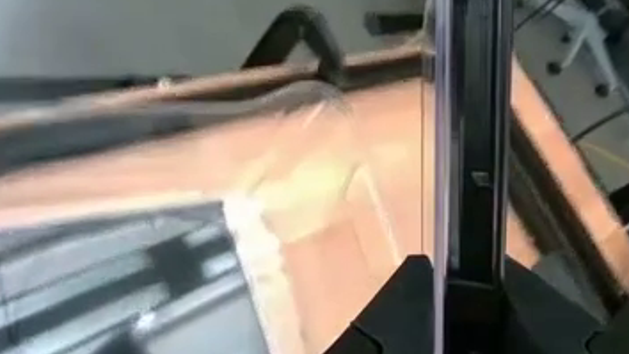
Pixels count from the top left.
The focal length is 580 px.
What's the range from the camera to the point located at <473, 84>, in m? The point located at <473, 84> is at a depth of 0.079 m.
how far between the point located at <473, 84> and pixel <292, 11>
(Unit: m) The distance from the point located at <473, 84> to pixel <292, 11> is 0.428 m.
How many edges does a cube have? A cube has 12 edges.
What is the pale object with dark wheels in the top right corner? It looks like the base of a rolling office chair.
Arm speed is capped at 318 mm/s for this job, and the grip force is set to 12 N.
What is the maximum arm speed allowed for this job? The arm speed is capped at 318 mm/s.
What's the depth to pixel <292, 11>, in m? Pixel <292, 11> appears at a camera distance of 0.486 m.
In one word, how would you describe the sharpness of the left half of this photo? Blurry
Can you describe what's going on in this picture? A camera near a black gripper looks down on a tilted, peach-coloured surface with dark edges. A dark upright piece with a clear, shiny edge stands between the black parts at the bottom, and a grey, streaky object lies at the lower left. Grey floor shows in the background.
